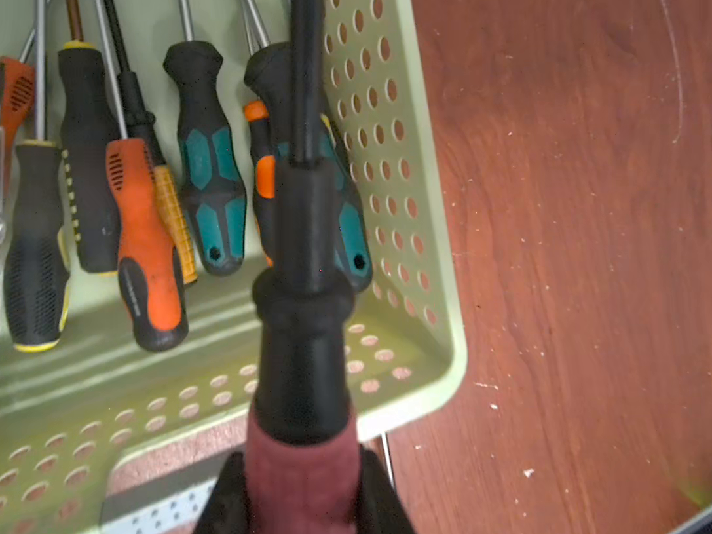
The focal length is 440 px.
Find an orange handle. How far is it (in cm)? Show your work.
Position in the image: (150, 272)
Opposite edges: (127, 139), (162, 349)
Span in pixels = sqrt((162 - 127)^2 + (349 - 139)^2) = 213 px
True span: about 8.5 cm
Depth = focal length * true span / span in pixels = 440 * 8.5 / 213 = 17.6 cm
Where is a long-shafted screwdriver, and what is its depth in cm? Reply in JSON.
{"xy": [89, 130], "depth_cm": 19.2}
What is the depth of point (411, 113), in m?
0.170
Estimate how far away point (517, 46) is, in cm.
27.1
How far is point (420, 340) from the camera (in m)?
0.197
